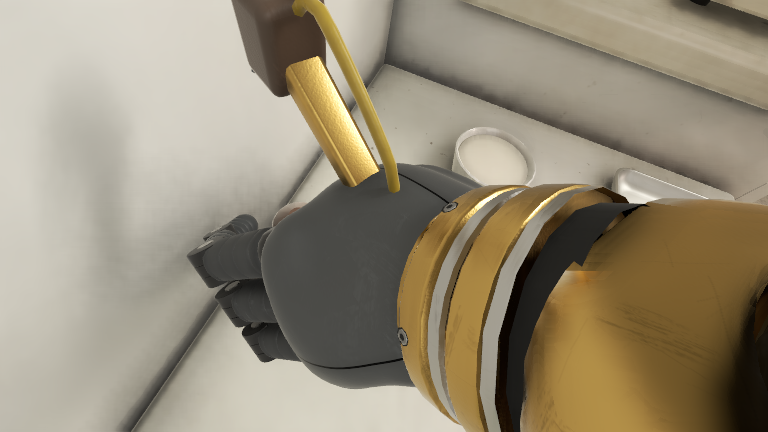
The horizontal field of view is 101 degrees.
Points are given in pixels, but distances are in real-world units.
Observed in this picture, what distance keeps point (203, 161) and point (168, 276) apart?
70 mm

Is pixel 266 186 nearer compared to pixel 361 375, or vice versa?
pixel 361 375

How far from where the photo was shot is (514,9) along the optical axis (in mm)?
326

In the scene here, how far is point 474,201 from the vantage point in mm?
69

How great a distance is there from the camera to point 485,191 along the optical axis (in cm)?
7.3

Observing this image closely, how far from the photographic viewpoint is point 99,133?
115 millimetres

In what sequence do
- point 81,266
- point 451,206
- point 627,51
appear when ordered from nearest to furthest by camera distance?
point 451,206 → point 81,266 → point 627,51

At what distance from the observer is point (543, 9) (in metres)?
0.317

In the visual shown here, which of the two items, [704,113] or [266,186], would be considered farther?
[704,113]

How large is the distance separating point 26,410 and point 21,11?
0.493 feet

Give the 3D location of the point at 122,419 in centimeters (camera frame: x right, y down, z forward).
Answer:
(-16.0, 12.4, 19.5)

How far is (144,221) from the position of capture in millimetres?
150

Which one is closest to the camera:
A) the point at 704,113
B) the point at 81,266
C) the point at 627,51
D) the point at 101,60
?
the point at 101,60

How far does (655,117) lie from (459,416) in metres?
0.468

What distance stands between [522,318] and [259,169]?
222mm

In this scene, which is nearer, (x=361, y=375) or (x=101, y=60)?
(x=361, y=375)

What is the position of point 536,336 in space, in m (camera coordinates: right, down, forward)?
(0.020, 0.016, 0.041)

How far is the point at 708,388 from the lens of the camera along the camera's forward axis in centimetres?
3.1

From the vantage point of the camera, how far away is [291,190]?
309 millimetres

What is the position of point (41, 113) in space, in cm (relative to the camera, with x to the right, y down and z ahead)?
(-10.3, -3.1, 9.6)

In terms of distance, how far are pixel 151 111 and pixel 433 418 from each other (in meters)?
0.245

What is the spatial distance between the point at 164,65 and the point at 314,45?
85 mm

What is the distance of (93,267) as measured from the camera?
0.439 ft
